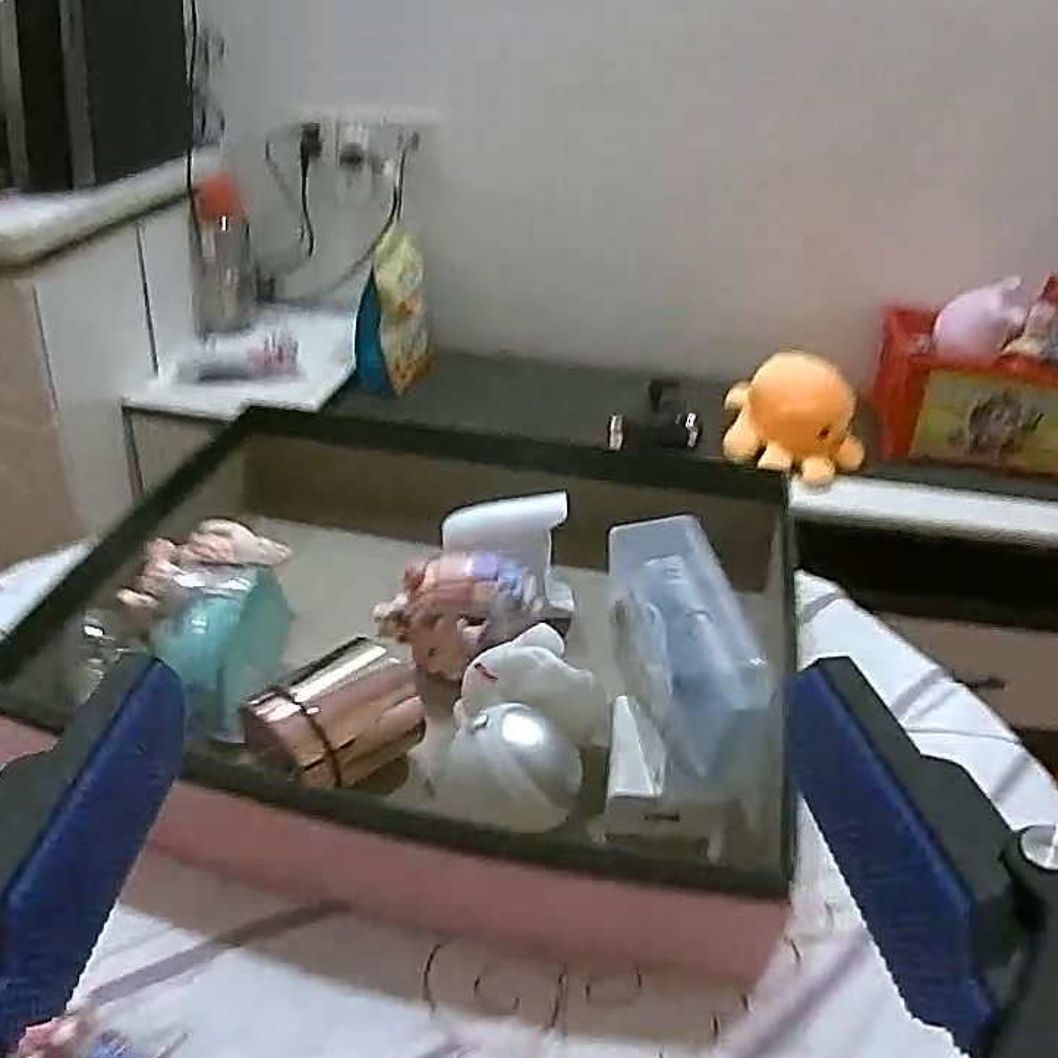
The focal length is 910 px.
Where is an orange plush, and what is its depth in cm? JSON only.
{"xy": [794, 409], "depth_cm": 110.2}
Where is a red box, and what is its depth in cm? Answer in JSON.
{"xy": [1007, 415], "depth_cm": 110.1}
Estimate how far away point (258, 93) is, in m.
1.402
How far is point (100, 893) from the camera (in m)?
0.083
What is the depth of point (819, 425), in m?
1.099
